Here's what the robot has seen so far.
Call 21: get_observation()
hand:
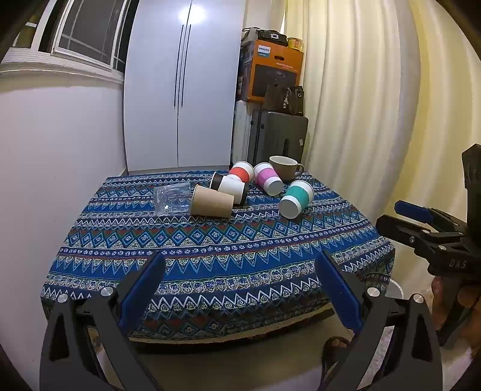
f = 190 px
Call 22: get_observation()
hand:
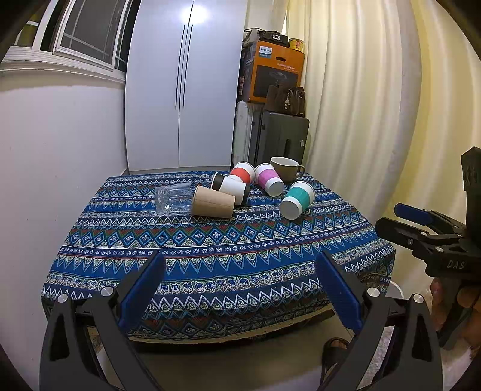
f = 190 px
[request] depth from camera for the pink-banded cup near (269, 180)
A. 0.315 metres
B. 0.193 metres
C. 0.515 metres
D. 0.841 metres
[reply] C
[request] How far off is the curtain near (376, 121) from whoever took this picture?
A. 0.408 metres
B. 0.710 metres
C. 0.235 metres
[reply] B
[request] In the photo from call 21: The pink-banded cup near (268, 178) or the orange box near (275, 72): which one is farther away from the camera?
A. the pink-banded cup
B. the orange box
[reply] B
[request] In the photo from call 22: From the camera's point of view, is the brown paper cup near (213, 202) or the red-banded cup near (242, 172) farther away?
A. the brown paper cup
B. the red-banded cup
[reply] B
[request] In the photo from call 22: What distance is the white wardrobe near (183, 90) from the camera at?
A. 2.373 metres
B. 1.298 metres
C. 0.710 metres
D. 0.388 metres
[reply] B
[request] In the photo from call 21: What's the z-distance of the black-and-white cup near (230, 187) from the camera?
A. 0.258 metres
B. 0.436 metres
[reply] B
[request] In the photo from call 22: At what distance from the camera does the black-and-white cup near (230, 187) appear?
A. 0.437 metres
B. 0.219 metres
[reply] A
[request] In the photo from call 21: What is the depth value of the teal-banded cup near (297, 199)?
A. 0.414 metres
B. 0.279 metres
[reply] A
